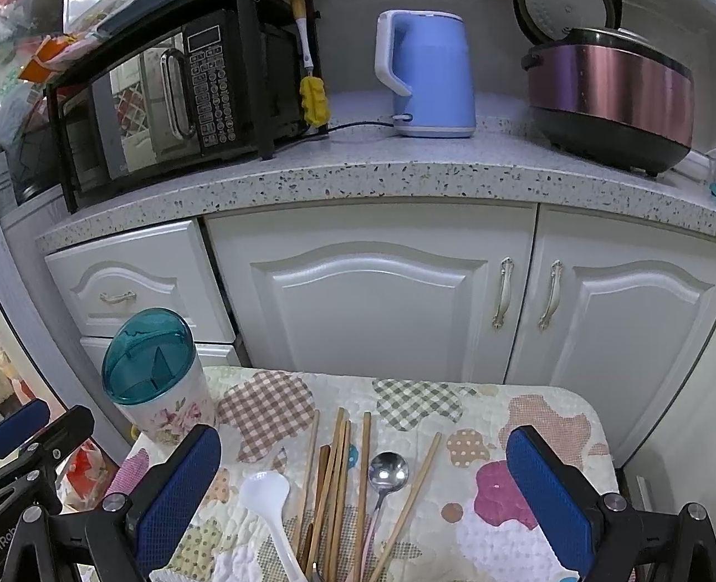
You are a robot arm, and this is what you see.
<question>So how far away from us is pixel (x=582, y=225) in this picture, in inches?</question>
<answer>Measured from the camera, pixel (x=582, y=225) is 14.2 inches away.</answer>
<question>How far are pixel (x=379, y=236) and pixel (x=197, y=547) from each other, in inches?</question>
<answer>Going straight from pixel (x=379, y=236) to pixel (x=197, y=547) covers 16.1 inches.</answer>
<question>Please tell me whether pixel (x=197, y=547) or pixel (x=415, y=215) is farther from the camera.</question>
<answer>Of pixel (x=197, y=547) and pixel (x=415, y=215), the more remote from the camera is pixel (x=415, y=215).</answer>
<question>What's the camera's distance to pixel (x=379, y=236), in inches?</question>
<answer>The camera sees pixel (x=379, y=236) at a depth of 16.6 inches.</answer>
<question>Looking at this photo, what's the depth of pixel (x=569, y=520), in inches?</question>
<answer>Pixel (x=569, y=520) is at a depth of 2.2 inches.</answer>
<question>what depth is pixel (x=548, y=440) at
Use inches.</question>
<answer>The image puts pixel (x=548, y=440) at a depth of 12.3 inches.</answer>
